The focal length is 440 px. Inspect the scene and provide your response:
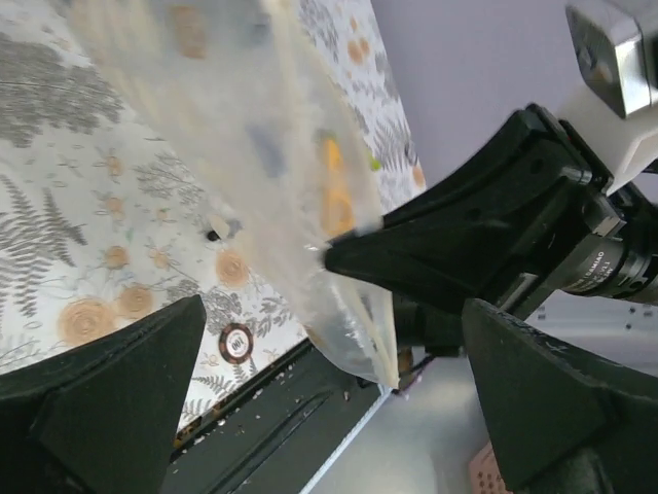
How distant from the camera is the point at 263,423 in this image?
44.1cm

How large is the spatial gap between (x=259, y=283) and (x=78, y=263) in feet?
0.590

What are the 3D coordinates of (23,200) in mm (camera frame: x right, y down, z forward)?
(-217, -33, 315)

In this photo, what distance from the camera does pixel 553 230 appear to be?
0.653 feet

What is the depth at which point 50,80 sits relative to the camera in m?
0.344

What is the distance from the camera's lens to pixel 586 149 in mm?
188

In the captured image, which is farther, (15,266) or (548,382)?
(15,266)

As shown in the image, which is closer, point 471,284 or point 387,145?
point 471,284

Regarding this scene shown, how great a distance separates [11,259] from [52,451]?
0.289 meters

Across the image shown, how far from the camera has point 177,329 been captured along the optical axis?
12.6cm

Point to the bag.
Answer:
(250, 135)

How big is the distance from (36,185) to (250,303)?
21.3 cm

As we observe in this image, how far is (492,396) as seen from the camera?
0.394 ft

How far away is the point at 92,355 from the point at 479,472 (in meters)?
0.799

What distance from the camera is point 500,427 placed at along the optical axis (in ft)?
0.376

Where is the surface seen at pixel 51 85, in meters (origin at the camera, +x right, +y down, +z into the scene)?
(-0.214, -0.124, 0.344)

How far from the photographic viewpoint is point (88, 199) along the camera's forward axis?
0.350m

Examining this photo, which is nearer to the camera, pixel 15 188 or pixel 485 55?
pixel 15 188
